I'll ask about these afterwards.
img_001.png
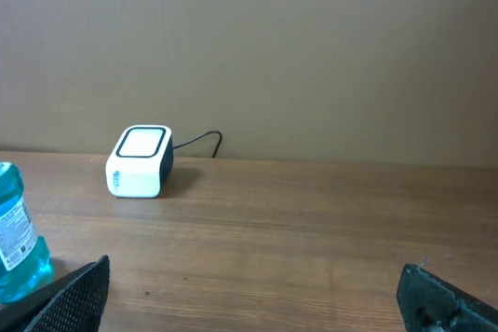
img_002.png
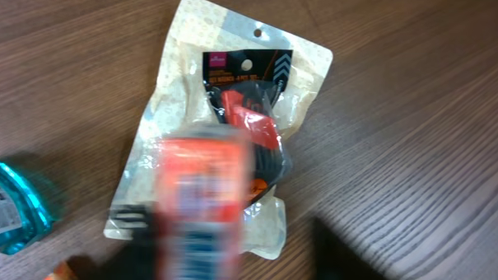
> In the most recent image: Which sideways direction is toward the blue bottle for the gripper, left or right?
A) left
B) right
A
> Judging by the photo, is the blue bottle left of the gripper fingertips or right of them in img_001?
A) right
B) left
B
